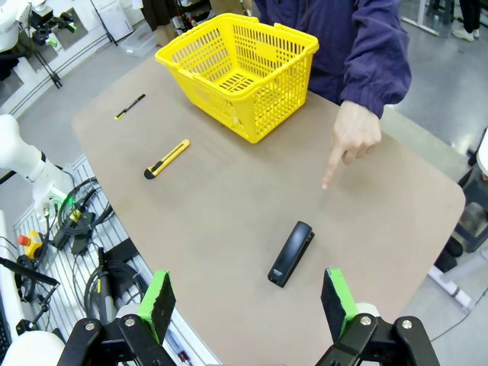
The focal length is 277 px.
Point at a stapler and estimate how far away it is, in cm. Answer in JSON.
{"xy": [291, 253], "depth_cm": 45.9}
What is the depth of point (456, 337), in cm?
97.8
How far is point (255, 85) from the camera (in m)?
0.478
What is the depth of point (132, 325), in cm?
8.8
